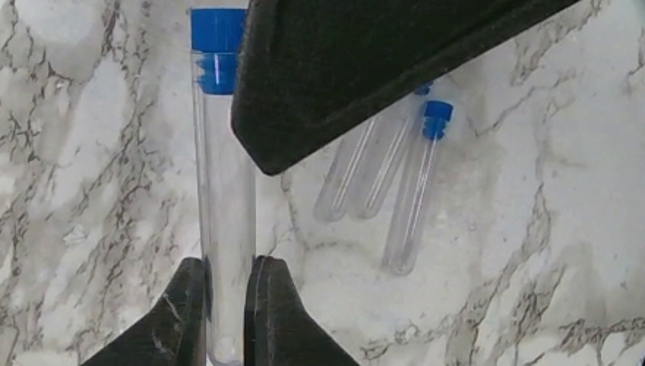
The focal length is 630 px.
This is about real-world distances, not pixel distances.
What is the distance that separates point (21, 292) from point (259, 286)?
0.687 feet

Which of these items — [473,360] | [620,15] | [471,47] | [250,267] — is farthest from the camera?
[620,15]

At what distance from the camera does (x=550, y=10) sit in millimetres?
94

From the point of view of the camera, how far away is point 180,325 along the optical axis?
0.322 feet

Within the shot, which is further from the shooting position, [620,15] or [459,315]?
[620,15]

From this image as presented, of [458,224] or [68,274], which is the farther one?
[458,224]

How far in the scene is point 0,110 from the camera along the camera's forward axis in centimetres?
29.0

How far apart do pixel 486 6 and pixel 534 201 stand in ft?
0.784

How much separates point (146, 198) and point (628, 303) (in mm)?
240

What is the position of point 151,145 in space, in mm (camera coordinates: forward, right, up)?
(298, -82, 18)

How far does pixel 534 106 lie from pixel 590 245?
7.4 cm

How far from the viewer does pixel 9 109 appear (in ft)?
0.953

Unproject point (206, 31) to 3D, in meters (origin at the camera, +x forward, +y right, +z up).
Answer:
(0.127, -0.024, 0.031)

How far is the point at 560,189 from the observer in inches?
12.69

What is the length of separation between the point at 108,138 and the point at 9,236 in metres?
0.066

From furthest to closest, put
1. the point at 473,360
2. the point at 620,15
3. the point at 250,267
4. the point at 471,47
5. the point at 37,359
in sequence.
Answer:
the point at 620,15 → the point at 473,360 → the point at 37,359 → the point at 250,267 → the point at 471,47

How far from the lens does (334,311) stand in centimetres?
30.3

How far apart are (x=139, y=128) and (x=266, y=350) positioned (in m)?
0.229

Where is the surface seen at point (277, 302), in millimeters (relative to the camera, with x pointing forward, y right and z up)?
(111, -8, -21)

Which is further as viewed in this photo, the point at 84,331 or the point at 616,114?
the point at 616,114

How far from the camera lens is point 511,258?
12.46 inches

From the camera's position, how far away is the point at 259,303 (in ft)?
0.368

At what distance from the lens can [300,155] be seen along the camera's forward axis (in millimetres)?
107
